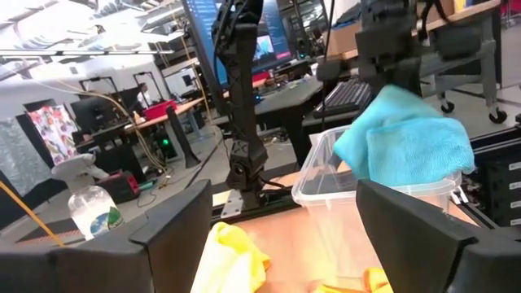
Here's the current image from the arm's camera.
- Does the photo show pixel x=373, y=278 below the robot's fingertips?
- Yes.
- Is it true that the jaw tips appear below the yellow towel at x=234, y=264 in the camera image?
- No.
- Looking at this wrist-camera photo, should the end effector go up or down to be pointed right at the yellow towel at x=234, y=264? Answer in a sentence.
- In the gripper's camera frame, the direction toward the yellow towel at x=234, y=264 is down.
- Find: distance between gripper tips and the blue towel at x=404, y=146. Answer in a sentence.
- The distance from the fingertips to the blue towel at x=404, y=146 is 23.1 cm.
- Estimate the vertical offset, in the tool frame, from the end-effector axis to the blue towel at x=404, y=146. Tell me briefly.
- Go 4.0 cm down.
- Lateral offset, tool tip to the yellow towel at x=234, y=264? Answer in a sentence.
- Laterally, the yellow towel at x=234, y=264 lies away from the gripper tips by 5.4 cm to the left.
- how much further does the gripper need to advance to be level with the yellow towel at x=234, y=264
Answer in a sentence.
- Ignoring sideways offset, the yellow towel at x=234, y=264 is ahead of the fingertips along the tool axis by 22.0 cm.
